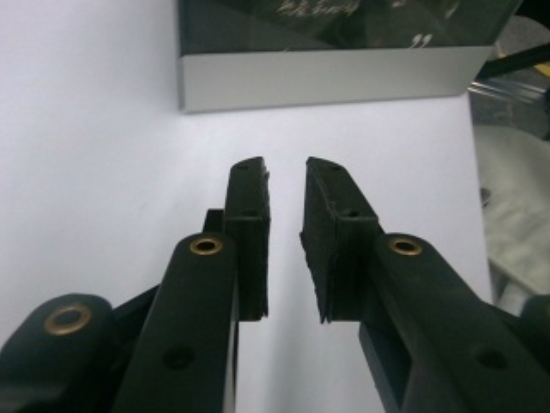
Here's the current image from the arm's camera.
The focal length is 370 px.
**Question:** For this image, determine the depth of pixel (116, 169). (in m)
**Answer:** approximately 0.157 metres

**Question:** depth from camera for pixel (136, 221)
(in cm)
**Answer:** approximately 14.9 centimetres

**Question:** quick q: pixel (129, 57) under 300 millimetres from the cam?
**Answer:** yes

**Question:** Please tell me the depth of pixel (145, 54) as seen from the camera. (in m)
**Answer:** approximately 0.186 metres

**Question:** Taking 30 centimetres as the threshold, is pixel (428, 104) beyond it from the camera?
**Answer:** no

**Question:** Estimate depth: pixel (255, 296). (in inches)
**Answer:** approximately 3.4 inches

